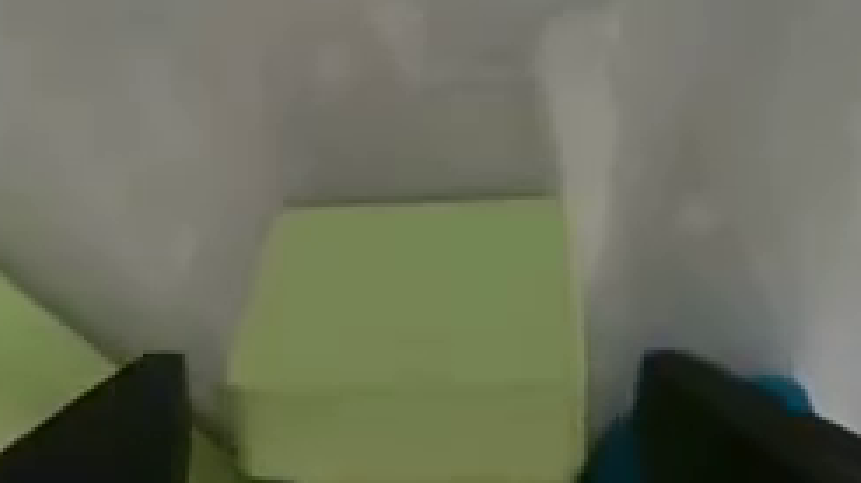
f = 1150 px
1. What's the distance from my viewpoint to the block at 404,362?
10.0 cm.
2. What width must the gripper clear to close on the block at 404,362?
3.0 cm.
